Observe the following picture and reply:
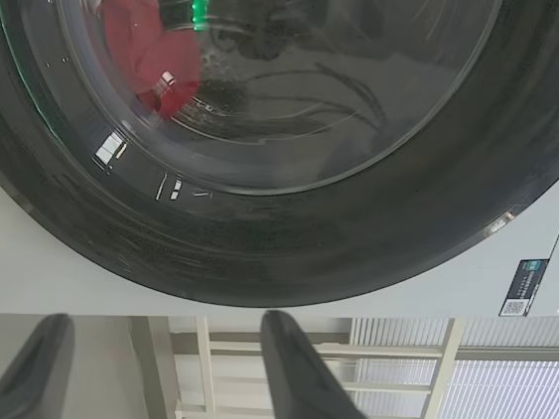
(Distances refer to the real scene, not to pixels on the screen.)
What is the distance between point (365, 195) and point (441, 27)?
5.07 inches

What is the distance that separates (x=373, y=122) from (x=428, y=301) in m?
0.165

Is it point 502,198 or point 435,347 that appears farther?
point 435,347

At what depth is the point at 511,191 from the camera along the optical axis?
38.1 centimetres

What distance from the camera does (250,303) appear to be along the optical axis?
41.2cm

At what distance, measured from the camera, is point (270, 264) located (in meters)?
0.419

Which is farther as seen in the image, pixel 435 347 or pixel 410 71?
pixel 435 347

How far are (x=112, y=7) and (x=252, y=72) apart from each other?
12.9 cm

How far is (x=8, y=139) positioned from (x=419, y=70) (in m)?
0.314

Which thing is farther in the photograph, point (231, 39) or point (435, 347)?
point (435, 347)

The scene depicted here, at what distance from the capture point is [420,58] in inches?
15.96

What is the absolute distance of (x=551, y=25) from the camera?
0.357 meters

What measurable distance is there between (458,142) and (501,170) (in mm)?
36

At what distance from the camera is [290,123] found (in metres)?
0.449

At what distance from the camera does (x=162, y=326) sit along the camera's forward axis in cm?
148.5

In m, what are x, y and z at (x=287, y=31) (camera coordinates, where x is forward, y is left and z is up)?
(0.435, -0.004, 0.146)

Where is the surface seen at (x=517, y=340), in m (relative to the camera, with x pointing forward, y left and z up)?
(1.696, -0.755, -0.427)

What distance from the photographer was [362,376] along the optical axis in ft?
5.347

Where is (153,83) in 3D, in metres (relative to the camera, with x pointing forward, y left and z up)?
(0.428, 0.110, 0.110)

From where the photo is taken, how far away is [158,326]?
145.9 centimetres

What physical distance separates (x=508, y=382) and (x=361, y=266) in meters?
1.613
